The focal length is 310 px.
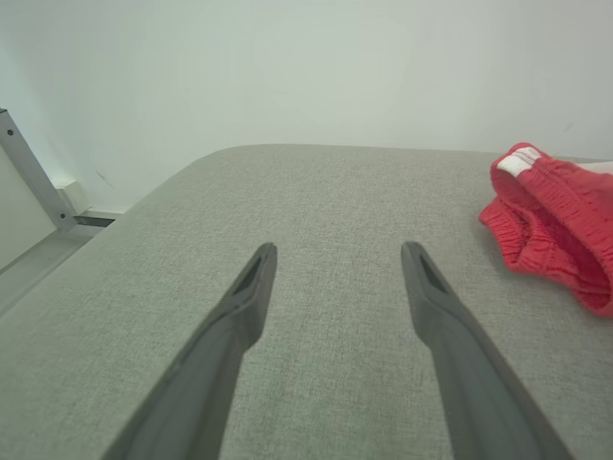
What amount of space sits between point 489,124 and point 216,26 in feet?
1.704

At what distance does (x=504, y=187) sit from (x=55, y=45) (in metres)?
0.903

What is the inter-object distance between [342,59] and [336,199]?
0.359 m

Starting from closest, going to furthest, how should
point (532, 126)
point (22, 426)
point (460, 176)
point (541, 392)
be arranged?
point (541, 392) < point (22, 426) < point (460, 176) < point (532, 126)

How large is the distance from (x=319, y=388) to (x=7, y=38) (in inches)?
39.47

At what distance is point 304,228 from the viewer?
0.918 ft

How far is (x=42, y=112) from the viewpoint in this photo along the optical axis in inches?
31.64

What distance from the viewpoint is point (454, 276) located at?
0.708ft

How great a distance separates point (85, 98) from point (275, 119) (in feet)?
1.501

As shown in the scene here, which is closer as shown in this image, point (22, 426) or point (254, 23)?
point (22, 426)

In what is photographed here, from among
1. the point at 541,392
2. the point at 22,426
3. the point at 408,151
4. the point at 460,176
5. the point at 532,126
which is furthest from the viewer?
the point at 532,126

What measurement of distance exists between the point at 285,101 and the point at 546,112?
467 mm

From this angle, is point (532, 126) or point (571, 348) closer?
point (571, 348)

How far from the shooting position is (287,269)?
0.242 meters

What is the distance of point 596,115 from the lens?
1.565 ft

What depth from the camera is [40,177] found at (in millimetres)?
866

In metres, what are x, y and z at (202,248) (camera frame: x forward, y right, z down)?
(0.278, -0.090, 0.017)

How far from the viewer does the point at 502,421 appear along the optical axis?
55 mm

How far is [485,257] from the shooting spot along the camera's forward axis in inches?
8.93

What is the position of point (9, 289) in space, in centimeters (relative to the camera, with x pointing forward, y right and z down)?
(83.9, -77.1, 15.4)

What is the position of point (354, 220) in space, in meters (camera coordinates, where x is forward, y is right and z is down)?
(0.281, 0.043, -0.009)

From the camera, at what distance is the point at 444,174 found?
1.108 feet

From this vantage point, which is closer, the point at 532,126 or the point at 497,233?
the point at 497,233
